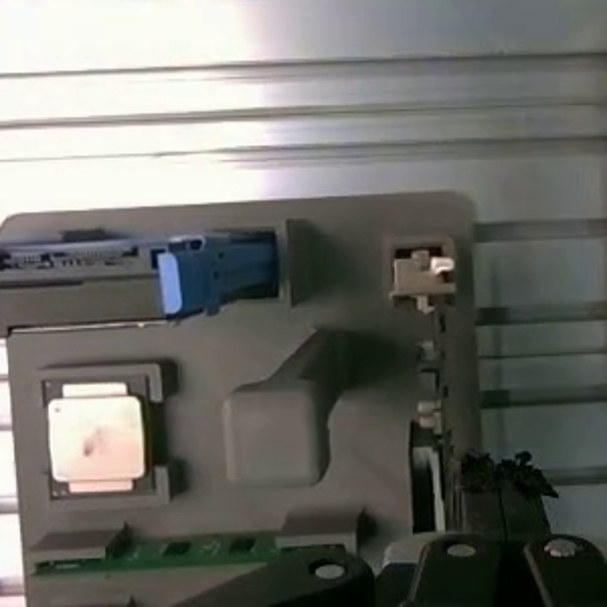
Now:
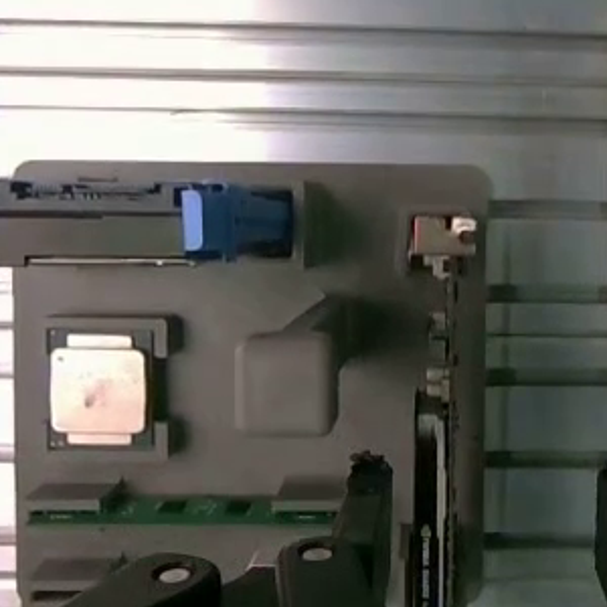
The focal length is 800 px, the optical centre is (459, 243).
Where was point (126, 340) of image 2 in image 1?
[121, 387]
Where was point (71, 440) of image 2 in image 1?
[73, 489]
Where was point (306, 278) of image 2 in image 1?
[295, 314]
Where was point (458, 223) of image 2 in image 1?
[436, 263]
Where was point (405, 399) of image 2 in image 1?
[400, 430]
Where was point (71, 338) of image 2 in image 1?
[67, 389]
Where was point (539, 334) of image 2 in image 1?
[531, 354]
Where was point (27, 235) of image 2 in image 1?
[9, 306]
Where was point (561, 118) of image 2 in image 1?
[540, 138]
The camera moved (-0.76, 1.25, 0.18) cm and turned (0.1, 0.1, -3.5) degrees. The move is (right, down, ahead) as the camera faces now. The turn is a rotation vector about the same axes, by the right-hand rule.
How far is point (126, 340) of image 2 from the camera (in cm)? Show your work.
In image 1: (121, 387)
Lens distortion: small
Without the rotation = (121, 387) rotated by (-0.1, -0.1, 3.5) degrees = (111, 368)
Parallax in y = 368 − 340 = 28 px
Pixels from centre = 368 − 243 = 125 px
Depth = (focal length × move down − pixels from centre × move ahead) / parallax = (800 × 1.25 − 125 × 0.18) / 28 = (1000 − 22.5) / 28 = 977.5 / 28 = 34.9 cm
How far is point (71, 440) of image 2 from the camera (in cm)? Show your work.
In image 1: (73, 489)
Lens distortion: small
Without the rotation = (73, 489) rotated by (-0.1, -0.1, 3.5) degrees = (57, 467)
Parallax in y = 467 − 440 = 27 px
Pixels from centre = 467 − 243 = 224 px
Depth = (focal length × move down − pixels from centre × move ahead) / parallax = (800 × 1.25 − 224 × 0.18) / 27 = (1000 − 40.32) / 27 = 959.68 / 27 = 35.5 cm
